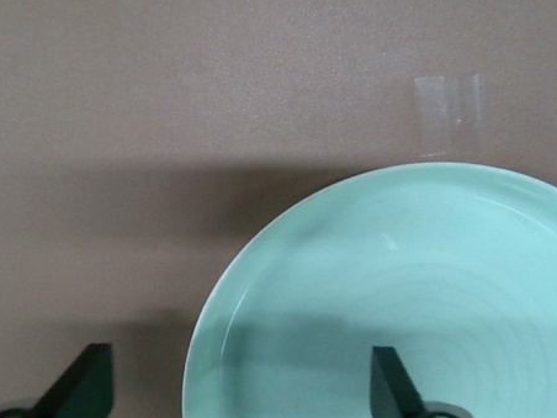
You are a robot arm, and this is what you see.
Operator: How far away from the viewer does the surface at (509, 368) sit?
Robot: about 193 millimeters
Operator: What's the distance from my viewpoint to the surface at (83, 250)?
Robot: about 194 millimeters
Operator: Tell me the distance between the surface at (509, 368) and the surface at (17, 270).
Robot: about 203 millimeters
Operator: how far is the surface at (417, 232) from the surface at (301, 181) in real life
Robot: about 49 millimeters
